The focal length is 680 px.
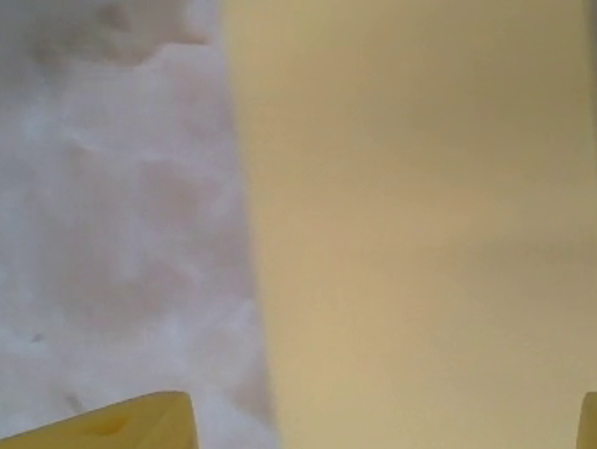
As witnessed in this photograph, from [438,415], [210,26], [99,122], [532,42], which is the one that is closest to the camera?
[532,42]

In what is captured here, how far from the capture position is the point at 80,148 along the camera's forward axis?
9.00 inches

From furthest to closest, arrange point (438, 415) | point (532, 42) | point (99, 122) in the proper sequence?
point (99, 122)
point (438, 415)
point (532, 42)

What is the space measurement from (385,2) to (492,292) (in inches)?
2.85

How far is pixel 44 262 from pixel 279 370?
0.10m

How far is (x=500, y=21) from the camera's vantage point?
0.14m

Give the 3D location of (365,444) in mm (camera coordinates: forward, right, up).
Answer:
(183, 18, -57)

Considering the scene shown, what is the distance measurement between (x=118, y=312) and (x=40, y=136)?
6.6cm

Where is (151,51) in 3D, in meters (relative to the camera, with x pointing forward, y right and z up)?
(0.203, -0.043, 0.051)

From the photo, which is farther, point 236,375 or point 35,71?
point 35,71

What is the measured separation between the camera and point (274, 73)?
179 mm

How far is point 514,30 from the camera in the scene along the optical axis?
140mm

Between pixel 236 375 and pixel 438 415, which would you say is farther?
pixel 236 375

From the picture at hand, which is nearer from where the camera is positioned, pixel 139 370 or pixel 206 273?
pixel 206 273

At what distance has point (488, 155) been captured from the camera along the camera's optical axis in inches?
5.86

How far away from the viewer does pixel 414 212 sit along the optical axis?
0.16 meters

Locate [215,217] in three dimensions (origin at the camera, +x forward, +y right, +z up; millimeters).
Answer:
(200, -23, 2)

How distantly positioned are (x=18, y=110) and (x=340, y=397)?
149 mm

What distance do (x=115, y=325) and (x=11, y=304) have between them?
56 millimetres

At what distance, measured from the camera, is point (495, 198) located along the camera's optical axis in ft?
0.49

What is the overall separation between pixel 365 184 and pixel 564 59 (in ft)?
0.19

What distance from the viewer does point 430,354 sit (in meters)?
0.17

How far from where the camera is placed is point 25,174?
0.814ft
